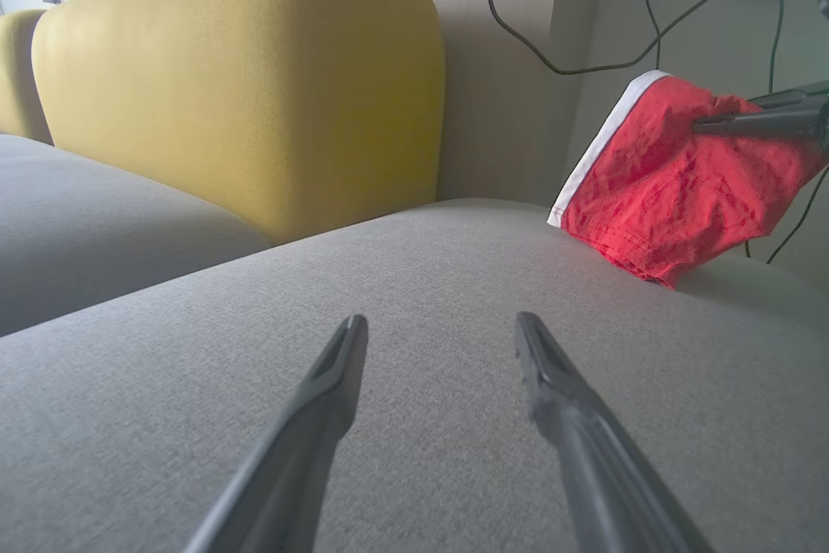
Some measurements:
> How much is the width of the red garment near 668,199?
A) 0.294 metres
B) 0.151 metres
B)
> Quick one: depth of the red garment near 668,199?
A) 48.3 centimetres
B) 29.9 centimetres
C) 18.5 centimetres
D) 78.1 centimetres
B)
